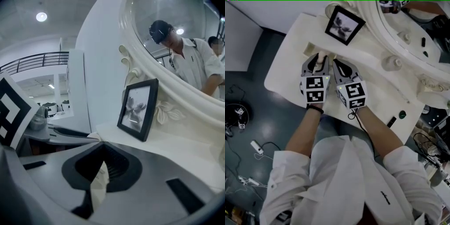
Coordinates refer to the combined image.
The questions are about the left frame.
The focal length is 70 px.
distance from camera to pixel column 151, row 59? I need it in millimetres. about 142 mm
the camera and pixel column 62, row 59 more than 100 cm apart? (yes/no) yes
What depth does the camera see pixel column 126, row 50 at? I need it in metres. about 0.195 m
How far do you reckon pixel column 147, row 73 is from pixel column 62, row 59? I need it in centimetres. about 385.2 cm
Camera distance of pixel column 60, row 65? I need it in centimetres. about 200.8 cm
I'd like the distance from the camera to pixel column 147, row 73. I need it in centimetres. about 16.3 cm
